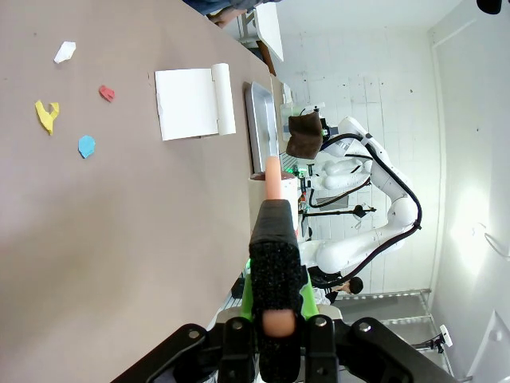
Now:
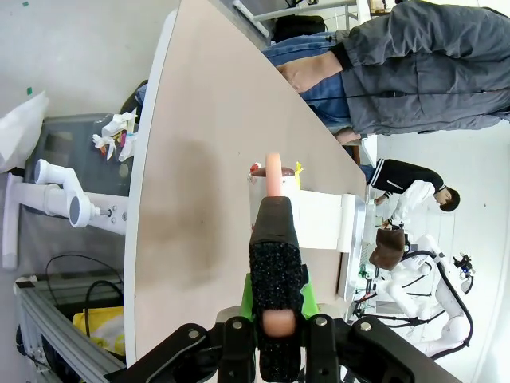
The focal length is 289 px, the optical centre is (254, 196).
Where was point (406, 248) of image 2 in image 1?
[325, 132]
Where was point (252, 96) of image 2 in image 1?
out of view
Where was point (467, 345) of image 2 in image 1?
[418, 227]
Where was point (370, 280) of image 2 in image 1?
[303, 178]
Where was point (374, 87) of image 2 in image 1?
out of view
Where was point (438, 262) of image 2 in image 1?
[366, 144]
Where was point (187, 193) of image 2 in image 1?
out of view
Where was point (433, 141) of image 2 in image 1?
[347, 34]
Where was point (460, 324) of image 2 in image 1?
[405, 206]
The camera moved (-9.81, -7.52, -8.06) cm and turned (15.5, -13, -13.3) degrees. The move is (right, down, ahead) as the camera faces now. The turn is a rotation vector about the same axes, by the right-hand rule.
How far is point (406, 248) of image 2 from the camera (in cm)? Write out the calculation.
Match in image 1: (325, 132)
Lens distortion: too large to triangulate
Depth by eye ≈ 97.1 cm
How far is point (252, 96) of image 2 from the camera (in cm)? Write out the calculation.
Match in image 1: out of view, so can't triangulate
Depth by eye ≈ 34.8 cm
